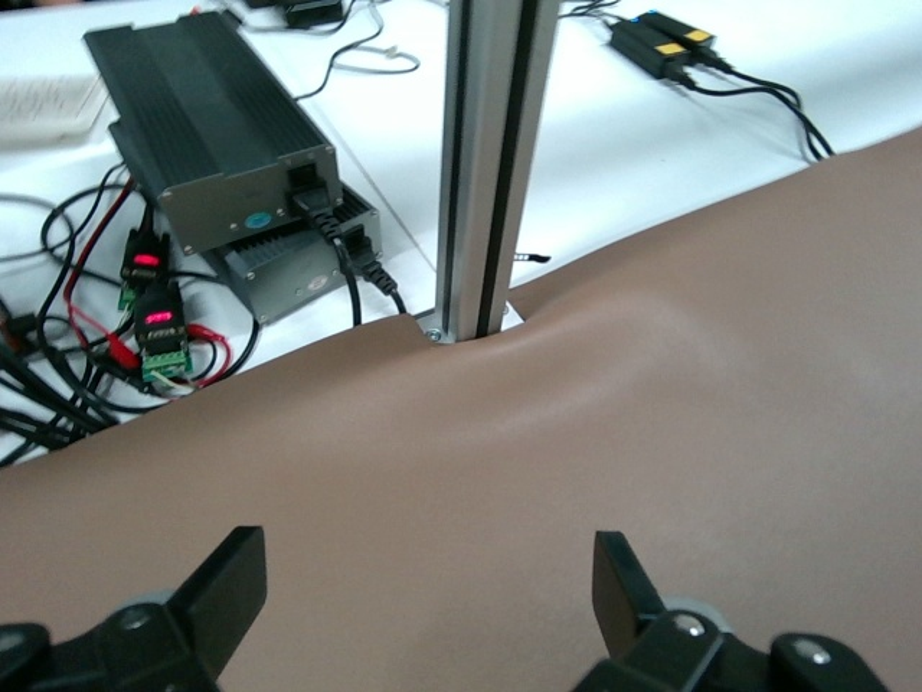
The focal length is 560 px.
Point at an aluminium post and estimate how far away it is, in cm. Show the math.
Pixel: (490, 160)
Opposite edges: (441, 168), (531, 173)
Apparent size = sqrt((531 - 441)**2 + (173 - 168)**2) = 90 px
Physical size ~ 5.0 cm
Distance = focal length * physical size / apparent size = 560 * 5.0 / 90 = 31.1 cm
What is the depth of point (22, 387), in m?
0.378
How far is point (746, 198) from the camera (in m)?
0.556
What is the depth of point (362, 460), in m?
0.362
